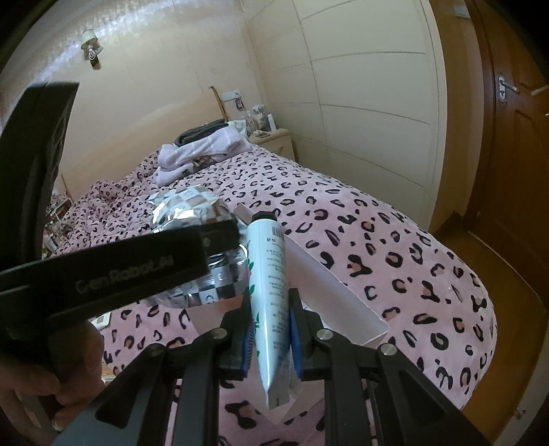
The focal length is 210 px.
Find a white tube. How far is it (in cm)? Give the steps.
Location: (269, 274)
Edges: (251, 311), (288, 309)
Apparent size = √((288 - 251)² + (311 - 309)²) = 37 px
Physical size ≈ 1.7 cm
Distance from the camera = focal length · physical size / apparent size = 210 · 1.7 / 37 = 9.6 cm
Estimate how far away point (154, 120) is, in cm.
137.5
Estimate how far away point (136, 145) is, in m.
1.397
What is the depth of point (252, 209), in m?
0.540
